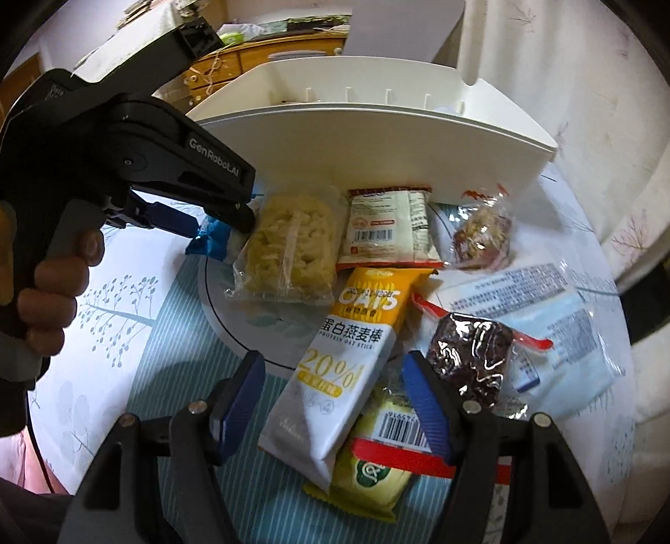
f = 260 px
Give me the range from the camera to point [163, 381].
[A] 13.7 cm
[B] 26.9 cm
[A] 13.7 cm

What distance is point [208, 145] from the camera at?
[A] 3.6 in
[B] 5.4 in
[A] 3.6 in

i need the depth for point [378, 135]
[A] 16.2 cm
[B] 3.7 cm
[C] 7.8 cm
[A] 16.2 cm

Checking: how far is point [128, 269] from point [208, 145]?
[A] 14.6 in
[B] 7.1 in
[B] 7.1 in

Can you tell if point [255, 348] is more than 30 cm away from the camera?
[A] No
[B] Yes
[A] No

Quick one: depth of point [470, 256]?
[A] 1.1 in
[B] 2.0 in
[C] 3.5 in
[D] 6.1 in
[D] 6.1 in

